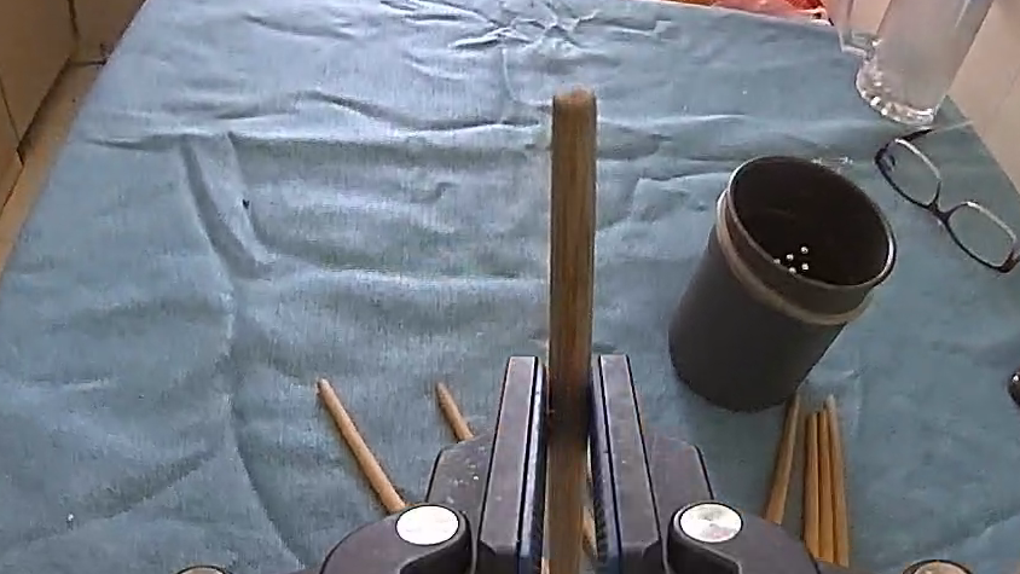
Prompt: Seen from the camera, which is farther off, the dark utensil cup at (778, 212) or the blue cloth at (302, 173)? Use a full sentence.
Response: Of the dark utensil cup at (778, 212) and the blue cloth at (302, 173), the more distant from the viewpoint is the blue cloth.

Prompt: Need to know how long the dark utensil cup at (778, 212) is before moving on. Report lengths in inches. Use a full sentence.
Response: The object referred to as the dark utensil cup at (778, 212) is roughly 4.9in long.

Prompt: how far is it the blue cloth at (302, 173) to the dark utensil cup at (778, 212)
Report lengths in inches. Use a full sentence.
Response: The direct distance between the blue cloth at (302, 173) and the dark utensil cup at (778, 212) works out to 10.3in.

